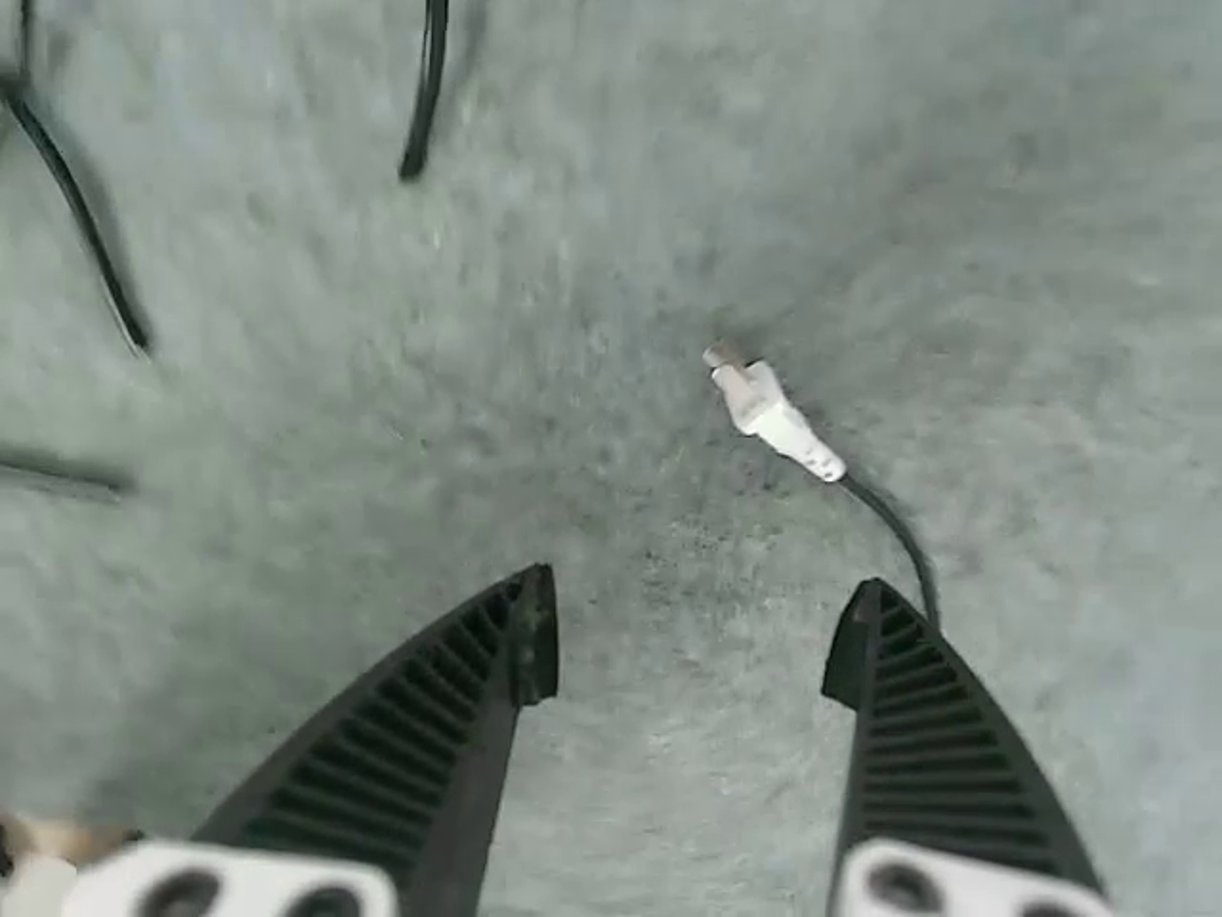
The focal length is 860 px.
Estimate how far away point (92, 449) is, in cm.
22.8
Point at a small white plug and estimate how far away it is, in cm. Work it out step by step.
Pixel: (760, 411)
Edges: (714, 346), (812, 473)
Apparent size = √((812 − 714)² + (473 − 346)²) = 160 px
Physical size ≈ 4.8 cm
Depth = focal length × physical size / apparent size = 860 × 4.8 / 160 = 25.8 cm
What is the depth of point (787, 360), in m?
0.25
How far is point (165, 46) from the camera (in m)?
0.21
